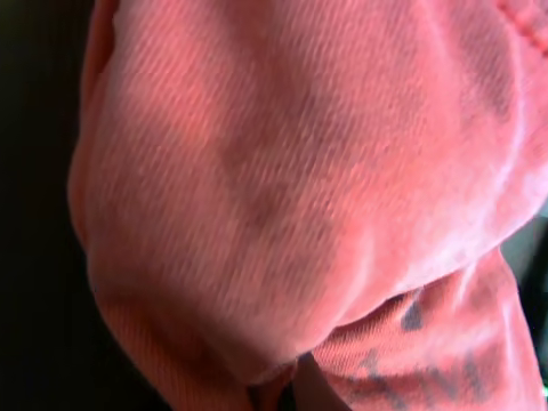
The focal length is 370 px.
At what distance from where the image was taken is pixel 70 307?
80 mm

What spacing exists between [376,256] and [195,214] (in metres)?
0.036

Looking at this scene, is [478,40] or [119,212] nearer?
[119,212]

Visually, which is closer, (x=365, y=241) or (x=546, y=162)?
(x=365, y=241)

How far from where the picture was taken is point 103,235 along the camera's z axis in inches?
2.48

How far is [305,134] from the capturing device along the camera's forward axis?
6.4 centimetres

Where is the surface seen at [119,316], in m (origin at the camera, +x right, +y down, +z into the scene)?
(-0.029, 0.021, 0.067)

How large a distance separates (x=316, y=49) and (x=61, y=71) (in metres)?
0.053

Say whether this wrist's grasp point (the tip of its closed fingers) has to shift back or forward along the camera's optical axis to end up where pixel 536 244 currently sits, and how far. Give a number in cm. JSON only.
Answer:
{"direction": "forward", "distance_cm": 32.1}

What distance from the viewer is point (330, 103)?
6.5 centimetres

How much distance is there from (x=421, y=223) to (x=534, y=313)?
376 mm

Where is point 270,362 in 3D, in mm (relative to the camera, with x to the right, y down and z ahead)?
(-1, 29, 68)

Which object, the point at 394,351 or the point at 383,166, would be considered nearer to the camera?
the point at 383,166

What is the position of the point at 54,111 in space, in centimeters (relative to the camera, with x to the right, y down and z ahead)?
(-4.6, -2.0, 7.4)

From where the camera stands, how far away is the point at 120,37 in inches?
2.37

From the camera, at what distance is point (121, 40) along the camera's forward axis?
6.0cm

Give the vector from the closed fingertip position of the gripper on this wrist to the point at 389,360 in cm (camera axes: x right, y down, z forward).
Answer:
(3.9, 0.7, 0.6)

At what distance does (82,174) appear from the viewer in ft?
0.213

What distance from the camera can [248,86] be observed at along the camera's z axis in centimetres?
6.5

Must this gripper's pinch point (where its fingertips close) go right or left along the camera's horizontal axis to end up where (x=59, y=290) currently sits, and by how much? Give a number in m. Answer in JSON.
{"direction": "left", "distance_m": 0.039}

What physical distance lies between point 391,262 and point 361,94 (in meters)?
0.034

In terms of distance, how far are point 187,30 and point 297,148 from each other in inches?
1.08

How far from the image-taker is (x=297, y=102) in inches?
2.51

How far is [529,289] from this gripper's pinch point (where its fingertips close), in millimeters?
400

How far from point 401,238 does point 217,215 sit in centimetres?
3.8
